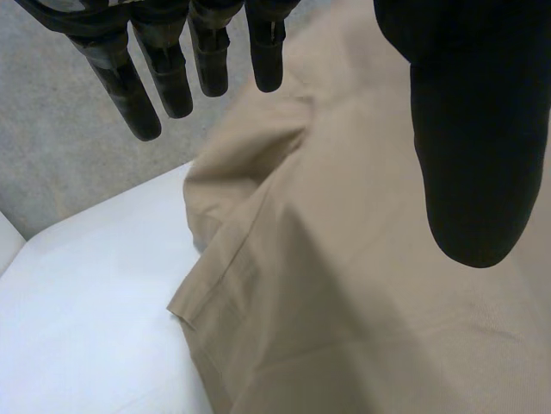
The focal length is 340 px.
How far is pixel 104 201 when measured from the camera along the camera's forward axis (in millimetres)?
682

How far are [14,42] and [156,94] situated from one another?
23.0 centimetres

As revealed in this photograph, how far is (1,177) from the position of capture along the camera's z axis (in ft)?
2.018

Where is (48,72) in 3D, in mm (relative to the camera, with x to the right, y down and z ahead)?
(-398, -241, 586)

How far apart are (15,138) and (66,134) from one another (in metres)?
0.081

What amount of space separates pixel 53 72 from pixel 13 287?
369mm

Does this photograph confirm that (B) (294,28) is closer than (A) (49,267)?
No

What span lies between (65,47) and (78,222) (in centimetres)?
30.7

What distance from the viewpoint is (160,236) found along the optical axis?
46.1 cm

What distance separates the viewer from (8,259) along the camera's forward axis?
1.865 feet

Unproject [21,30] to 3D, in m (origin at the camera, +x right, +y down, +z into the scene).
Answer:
(-0.422, -0.296, 0.555)

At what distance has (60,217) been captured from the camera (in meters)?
0.671

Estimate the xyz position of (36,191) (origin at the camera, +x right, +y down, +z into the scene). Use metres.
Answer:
(-0.460, -0.035, 0.643)

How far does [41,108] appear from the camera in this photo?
0.600m

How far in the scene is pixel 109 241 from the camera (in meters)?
0.498

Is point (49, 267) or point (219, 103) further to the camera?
point (219, 103)

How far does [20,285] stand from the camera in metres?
0.476

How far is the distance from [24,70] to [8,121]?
9.4 centimetres

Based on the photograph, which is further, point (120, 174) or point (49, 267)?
point (120, 174)

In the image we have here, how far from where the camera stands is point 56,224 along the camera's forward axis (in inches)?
26.16

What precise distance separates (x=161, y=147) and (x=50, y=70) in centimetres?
22.4
